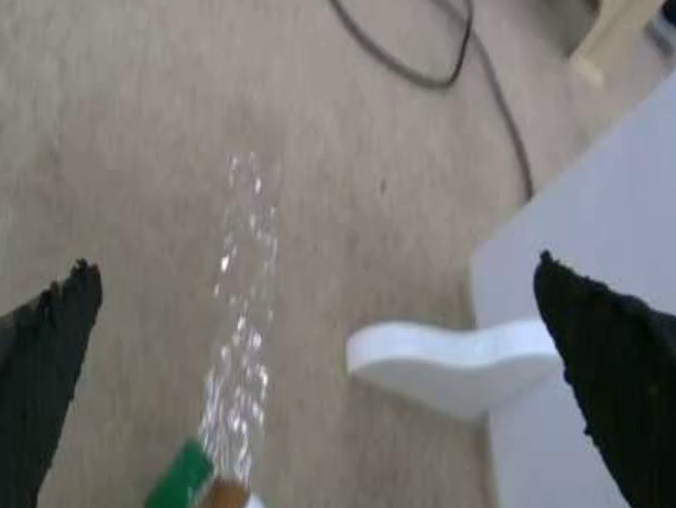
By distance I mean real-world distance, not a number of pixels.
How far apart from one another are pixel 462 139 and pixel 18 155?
1.687 ft

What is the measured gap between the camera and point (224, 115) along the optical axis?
46.1 cm

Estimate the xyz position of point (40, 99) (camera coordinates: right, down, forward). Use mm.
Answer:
(-209, -82, 358)

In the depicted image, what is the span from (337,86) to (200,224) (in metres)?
0.24

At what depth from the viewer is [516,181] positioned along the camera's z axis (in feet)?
2.40

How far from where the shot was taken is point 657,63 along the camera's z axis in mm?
1419

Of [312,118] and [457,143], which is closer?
[312,118]

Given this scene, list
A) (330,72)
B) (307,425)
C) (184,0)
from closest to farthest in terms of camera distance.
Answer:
(307,425)
(184,0)
(330,72)

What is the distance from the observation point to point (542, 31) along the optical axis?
101.7 centimetres

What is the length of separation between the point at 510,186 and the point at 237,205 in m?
0.42

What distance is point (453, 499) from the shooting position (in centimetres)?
44.3

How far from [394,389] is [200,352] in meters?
0.17

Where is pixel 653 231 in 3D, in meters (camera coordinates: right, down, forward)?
(0.214, -0.011, 0.391)

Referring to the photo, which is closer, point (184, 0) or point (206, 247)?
point (206, 247)

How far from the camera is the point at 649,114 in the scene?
418mm

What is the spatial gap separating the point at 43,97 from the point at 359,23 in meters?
0.40

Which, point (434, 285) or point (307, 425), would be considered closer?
point (307, 425)

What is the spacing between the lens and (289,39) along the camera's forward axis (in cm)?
56.0

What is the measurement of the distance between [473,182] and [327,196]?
0.24 meters

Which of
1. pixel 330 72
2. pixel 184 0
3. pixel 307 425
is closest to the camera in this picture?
pixel 307 425

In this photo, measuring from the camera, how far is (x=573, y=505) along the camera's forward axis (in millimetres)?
386

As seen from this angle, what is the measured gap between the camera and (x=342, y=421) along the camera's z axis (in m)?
0.41

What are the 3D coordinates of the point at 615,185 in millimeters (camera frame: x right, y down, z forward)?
(206, -38, 425)
